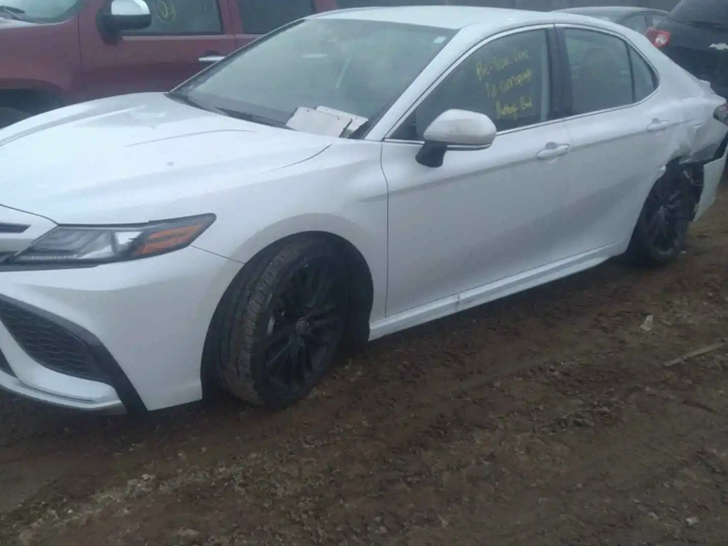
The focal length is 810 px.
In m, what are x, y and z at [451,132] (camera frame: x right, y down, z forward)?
(0.35, -0.56, 3.28)

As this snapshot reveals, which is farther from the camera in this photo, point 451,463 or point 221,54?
point 221,54

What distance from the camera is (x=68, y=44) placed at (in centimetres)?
508

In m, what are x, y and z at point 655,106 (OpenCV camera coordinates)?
(1.64, -0.94, 4.69)

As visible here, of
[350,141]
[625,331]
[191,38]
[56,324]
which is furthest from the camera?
[191,38]

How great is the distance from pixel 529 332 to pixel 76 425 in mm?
2286

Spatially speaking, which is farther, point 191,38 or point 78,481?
point 191,38

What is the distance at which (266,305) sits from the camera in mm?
2980

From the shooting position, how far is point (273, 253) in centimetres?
302

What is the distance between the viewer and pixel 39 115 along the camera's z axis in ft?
12.7

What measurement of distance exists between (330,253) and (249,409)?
721 millimetres

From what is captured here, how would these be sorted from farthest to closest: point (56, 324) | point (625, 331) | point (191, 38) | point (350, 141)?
point (191, 38)
point (625, 331)
point (350, 141)
point (56, 324)

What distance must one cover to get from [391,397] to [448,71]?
1.45 meters

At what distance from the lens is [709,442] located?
3.30 meters

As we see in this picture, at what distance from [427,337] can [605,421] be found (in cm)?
100

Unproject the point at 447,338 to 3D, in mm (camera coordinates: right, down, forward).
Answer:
(418, 329, 4074)

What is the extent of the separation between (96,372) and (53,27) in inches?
125

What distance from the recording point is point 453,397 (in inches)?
139

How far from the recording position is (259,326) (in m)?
2.97

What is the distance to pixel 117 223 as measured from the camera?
2685mm

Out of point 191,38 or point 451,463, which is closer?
point 451,463

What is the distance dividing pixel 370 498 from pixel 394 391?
788mm

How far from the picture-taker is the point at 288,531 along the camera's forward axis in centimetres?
259
